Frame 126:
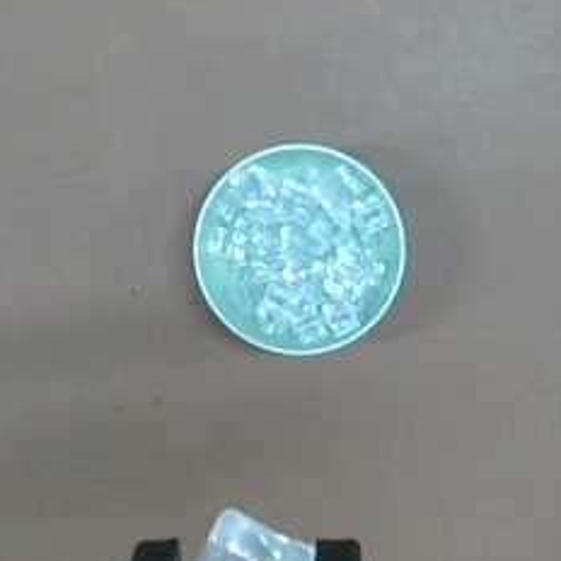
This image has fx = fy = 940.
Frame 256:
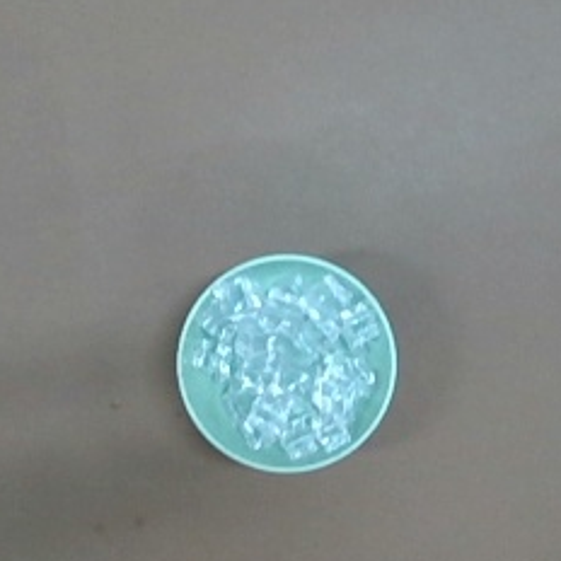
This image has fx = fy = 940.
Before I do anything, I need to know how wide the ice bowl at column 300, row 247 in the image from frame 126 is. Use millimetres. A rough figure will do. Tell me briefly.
Probably around 137 millimetres.
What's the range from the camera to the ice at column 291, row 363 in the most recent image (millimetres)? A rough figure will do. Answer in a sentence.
Its depth is about 589 millimetres.
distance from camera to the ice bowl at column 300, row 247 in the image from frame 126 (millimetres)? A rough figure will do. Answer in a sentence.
It's 609 millimetres away.
